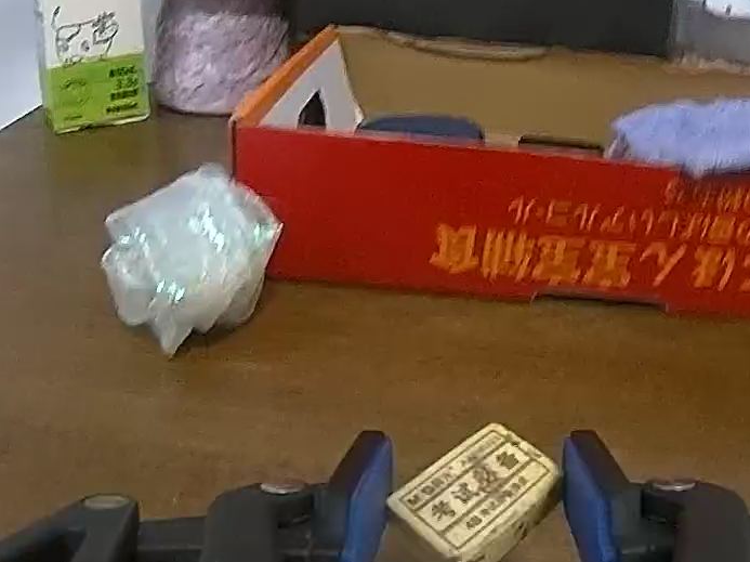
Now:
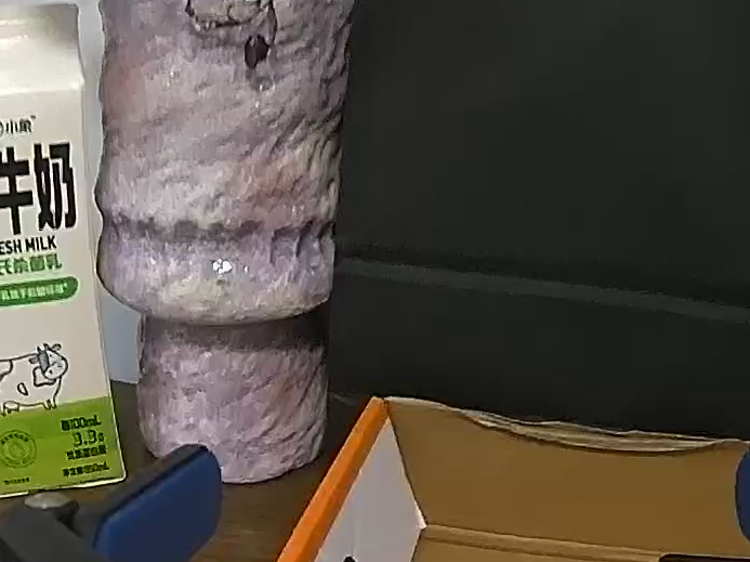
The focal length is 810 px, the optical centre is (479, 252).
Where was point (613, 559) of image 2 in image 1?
[487, 138]
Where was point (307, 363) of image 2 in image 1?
[278, 29]
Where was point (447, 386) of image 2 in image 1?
[374, 22]
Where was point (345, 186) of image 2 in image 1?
out of view
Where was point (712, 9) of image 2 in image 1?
out of view
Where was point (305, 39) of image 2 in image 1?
out of view
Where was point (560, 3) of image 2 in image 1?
out of view
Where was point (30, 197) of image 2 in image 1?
out of view
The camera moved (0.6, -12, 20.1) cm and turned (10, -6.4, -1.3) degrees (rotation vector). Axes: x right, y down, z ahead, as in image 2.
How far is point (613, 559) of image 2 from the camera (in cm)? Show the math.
Match in image 1: (487, 138)
Lens distortion: too large to triangulate
Depth: about 34.4 cm
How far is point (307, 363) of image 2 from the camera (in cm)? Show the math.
Match in image 1: (278, 29)
Lens distortion: too large to triangulate
Depth: about 39.3 cm
